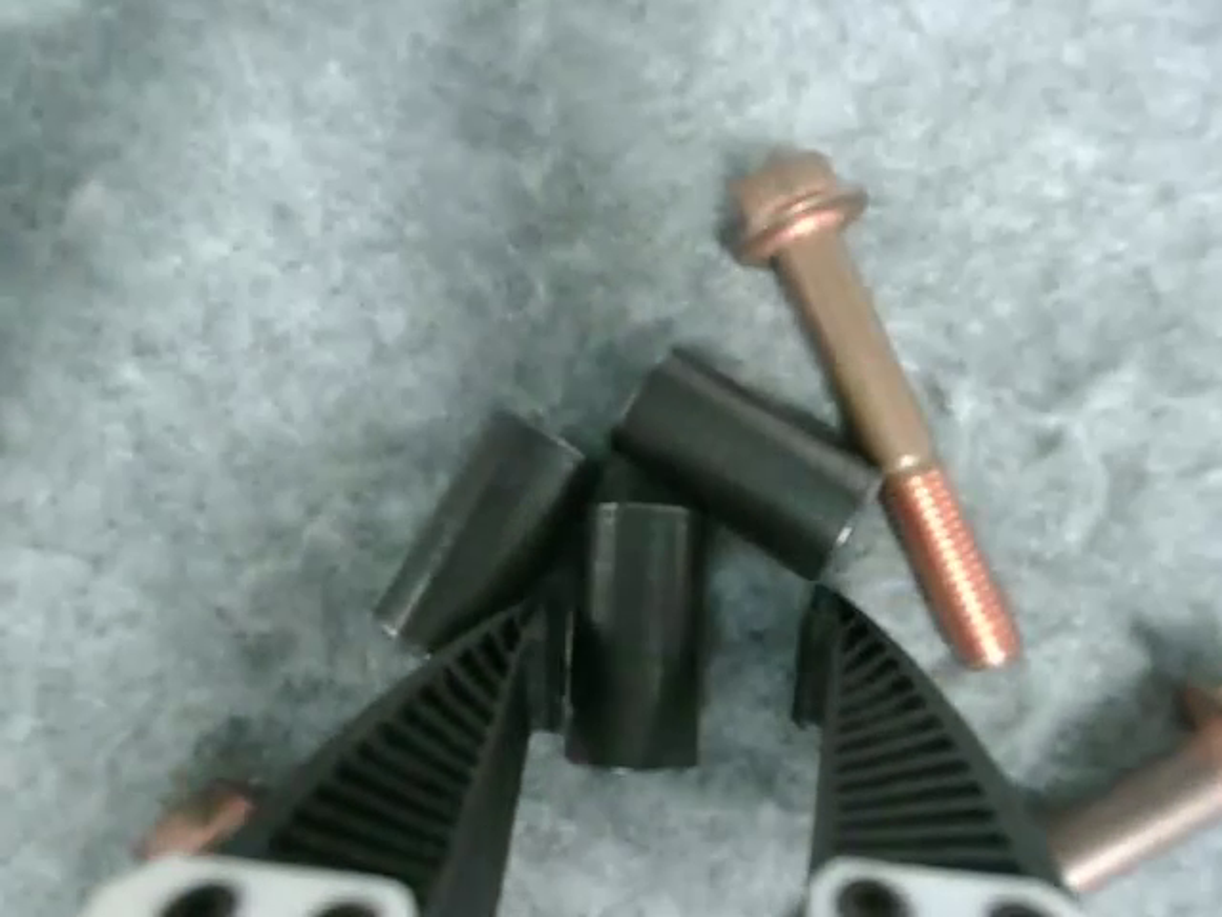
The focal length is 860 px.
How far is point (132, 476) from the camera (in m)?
0.14
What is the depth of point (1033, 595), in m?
0.12
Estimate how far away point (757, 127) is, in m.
0.14
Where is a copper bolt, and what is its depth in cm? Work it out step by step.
Position in the image: (795, 205)
Edge pixels: (779, 159), (947, 641)
Size in pixels = sqrt((947 - 779)**2 + (641 - 159)**2) = 510 px
Actual size ~ 7.0 cm
Distance = focal length * actual size / size in pixels = 860 * 7.0 / 510 = 11.8 cm
